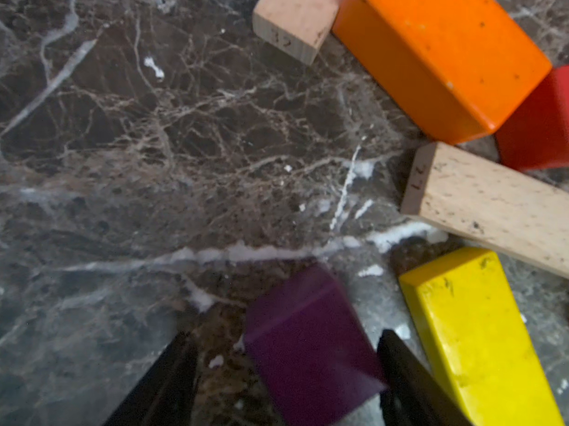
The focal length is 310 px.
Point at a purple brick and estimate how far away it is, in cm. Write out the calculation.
Pixel: (308, 347)
Endpoints: (261, 379), (361, 325)
Apparent size = √((361 − 261)² + (379 − 325)²) = 114 px
Physical size ≈ 2.9 cm
Distance = focal length × physical size ÷ apparent size = 310 × 2.9 ÷ 114 = 7.9 cm
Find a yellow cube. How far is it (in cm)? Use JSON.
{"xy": [458, 295], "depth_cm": 9.7}
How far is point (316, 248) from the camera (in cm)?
11.1
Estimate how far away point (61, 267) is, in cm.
10.4
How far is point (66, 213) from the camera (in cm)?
10.6
